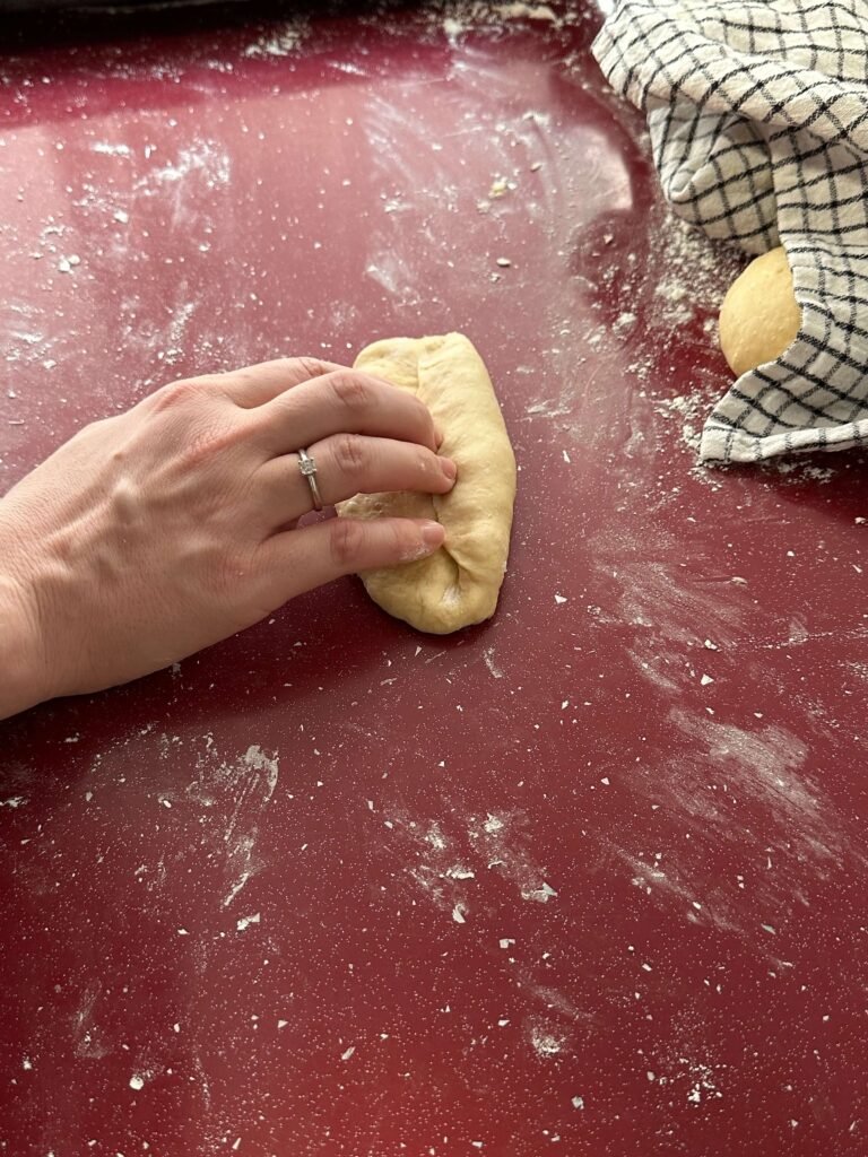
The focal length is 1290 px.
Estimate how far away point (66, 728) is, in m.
0.524
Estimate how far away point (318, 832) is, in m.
0.500
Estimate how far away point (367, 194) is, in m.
0.702
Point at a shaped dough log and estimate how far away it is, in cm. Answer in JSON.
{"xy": [470, 497], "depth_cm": 54.6}
